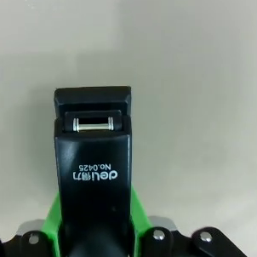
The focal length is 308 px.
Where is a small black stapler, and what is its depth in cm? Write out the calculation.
Location: (93, 160)
Edge pixels: (57, 196), (131, 194)
Size in the image = sqrt((131 - 57)^2 + (196 - 194)^2) = 74 px
Real size: about 2.8 cm
Distance from the camera = focal length * real size / size in the image = 308 * 2.8 / 74 = 11.7 cm
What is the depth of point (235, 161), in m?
0.196
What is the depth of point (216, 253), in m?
0.091
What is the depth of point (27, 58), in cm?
15.9
